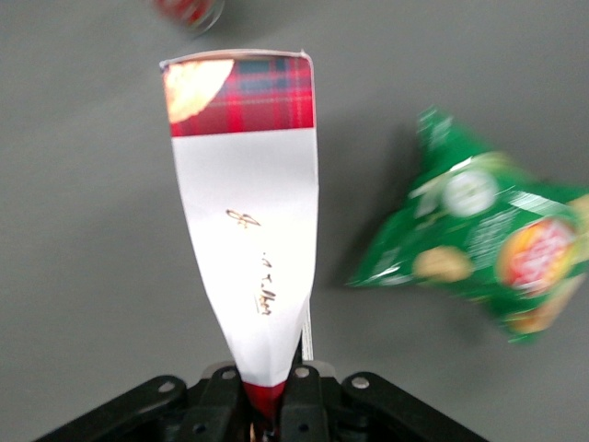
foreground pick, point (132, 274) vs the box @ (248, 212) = box @ (248, 212)
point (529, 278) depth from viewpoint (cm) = 27
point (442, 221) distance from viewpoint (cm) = 27
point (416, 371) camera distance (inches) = 15
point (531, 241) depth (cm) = 26
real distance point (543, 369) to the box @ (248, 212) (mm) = 421
